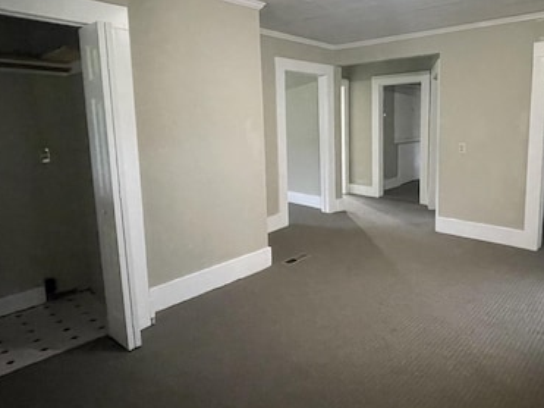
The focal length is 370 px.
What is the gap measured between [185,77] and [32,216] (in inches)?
63.8

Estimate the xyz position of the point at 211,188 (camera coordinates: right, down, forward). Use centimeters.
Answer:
(-46, -15, 323)

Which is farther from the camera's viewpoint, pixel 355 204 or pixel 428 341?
pixel 355 204

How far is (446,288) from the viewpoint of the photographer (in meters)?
2.94

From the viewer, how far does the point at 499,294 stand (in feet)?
9.04

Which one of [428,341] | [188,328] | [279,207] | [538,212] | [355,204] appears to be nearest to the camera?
[428,341]

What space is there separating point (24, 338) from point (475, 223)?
4.13m

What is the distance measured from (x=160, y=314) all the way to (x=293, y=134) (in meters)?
3.72

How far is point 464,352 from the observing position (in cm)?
216

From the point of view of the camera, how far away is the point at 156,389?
2242 millimetres

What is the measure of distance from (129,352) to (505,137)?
3808 millimetres

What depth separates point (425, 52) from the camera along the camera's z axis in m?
3.96

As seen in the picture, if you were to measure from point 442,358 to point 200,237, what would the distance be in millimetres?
2024

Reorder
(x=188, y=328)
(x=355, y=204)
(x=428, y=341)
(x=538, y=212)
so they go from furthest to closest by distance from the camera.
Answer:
(x=355, y=204) > (x=538, y=212) > (x=188, y=328) > (x=428, y=341)

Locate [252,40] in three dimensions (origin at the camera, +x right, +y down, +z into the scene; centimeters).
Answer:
(-14, -147, 321)

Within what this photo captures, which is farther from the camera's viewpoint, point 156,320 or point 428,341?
point 156,320

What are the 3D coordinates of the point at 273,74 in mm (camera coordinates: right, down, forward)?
(54, -1616, 4440)

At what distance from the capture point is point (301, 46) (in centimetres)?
462

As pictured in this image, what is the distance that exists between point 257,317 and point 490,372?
157 cm

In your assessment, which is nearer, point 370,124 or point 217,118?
point 217,118

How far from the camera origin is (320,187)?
568cm

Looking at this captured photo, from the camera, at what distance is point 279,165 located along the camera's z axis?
186 inches

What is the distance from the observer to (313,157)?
5739mm
